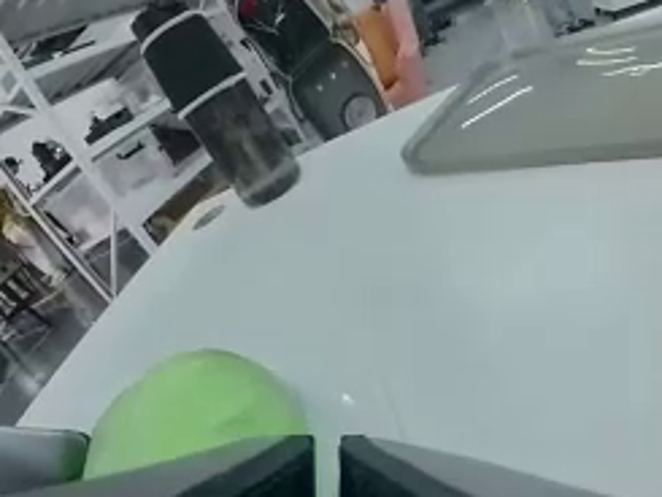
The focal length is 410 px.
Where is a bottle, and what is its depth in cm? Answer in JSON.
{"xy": [198, 71], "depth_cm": 40.3}
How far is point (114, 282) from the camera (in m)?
2.09
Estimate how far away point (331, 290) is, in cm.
26.5
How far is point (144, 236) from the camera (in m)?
1.81
